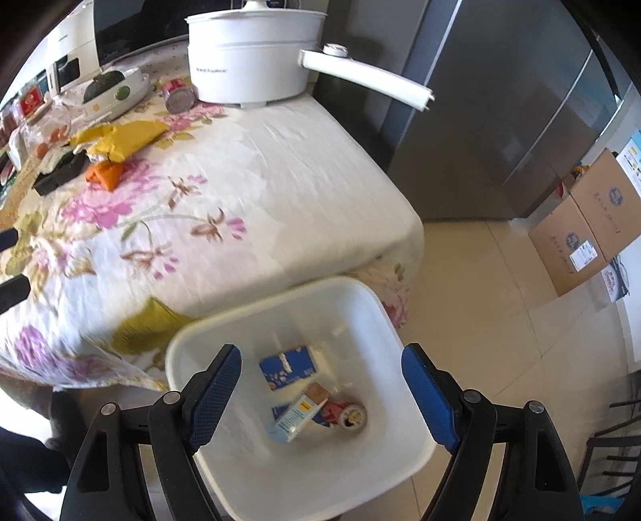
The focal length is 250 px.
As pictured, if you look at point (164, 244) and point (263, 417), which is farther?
point (263, 417)

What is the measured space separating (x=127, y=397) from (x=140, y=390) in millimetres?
46

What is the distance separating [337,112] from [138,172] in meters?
0.522

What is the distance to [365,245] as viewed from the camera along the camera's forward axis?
0.726ft

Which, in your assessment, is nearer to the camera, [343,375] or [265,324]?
[265,324]

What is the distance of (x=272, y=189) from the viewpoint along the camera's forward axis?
232mm

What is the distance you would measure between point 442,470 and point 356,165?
0.624 meters

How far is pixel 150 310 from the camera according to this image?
6.33 inches

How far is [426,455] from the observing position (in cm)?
18.7

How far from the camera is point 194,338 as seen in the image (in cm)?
21.1

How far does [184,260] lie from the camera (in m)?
0.182

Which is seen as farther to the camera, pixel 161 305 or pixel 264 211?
pixel 264 211

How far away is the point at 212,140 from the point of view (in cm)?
26.0

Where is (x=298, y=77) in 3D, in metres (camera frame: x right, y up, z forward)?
(-0.038, 0.331, 0.299)

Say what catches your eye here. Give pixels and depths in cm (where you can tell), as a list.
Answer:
- tiled floor (480, 301): 59.0 cm
- white bin (280, 473)

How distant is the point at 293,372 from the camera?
427mm

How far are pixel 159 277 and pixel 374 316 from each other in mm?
207

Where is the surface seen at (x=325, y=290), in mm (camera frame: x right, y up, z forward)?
(4, -9, 250)
